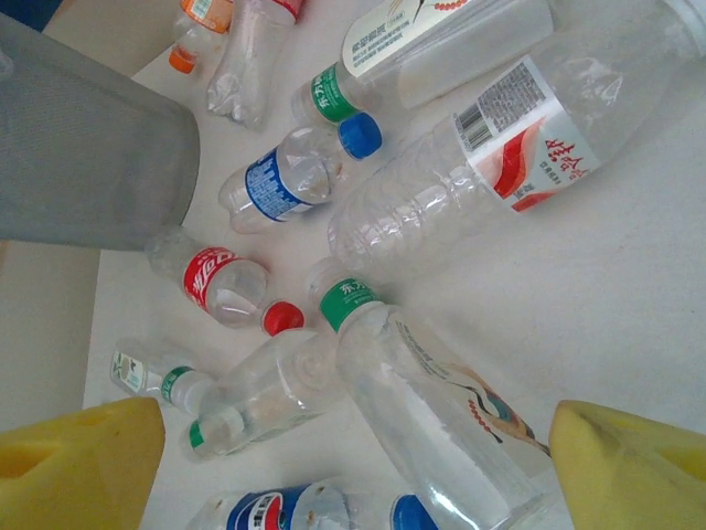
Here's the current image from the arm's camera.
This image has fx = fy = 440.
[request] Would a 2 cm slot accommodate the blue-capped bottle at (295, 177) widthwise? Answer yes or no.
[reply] no
